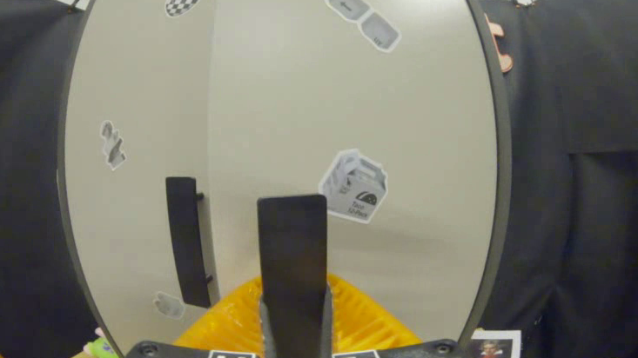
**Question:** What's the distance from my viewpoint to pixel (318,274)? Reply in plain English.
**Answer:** Relative to the camera, pixel (318,274) sits at a depth of 4.7 in.

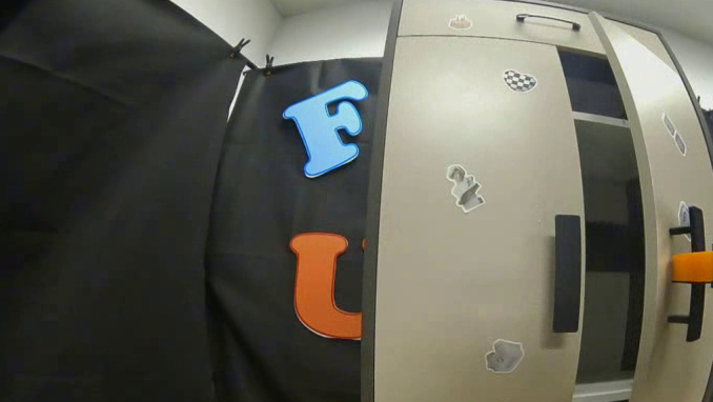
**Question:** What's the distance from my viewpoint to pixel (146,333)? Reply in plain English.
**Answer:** Relative to the camera, pixel (146,333) sits at a depth of 23.3 in.

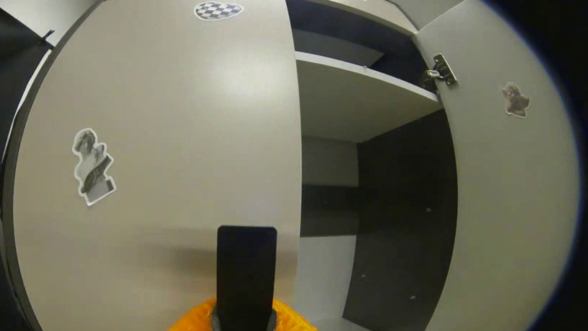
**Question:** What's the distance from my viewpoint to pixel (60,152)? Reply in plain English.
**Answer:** Relative to the camera, pixel (60,152) sits at a depth of 4.2 in.

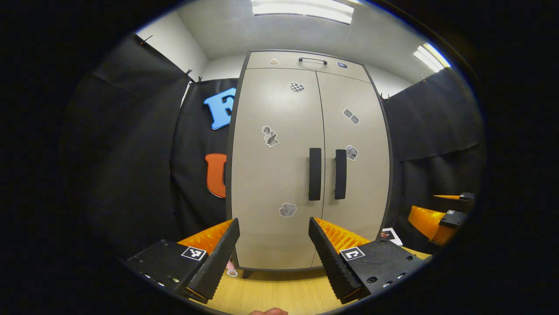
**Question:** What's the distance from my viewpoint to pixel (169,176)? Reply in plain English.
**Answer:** Relative to the camera, pixel (169,176) sits at a depth of 25.8 in.

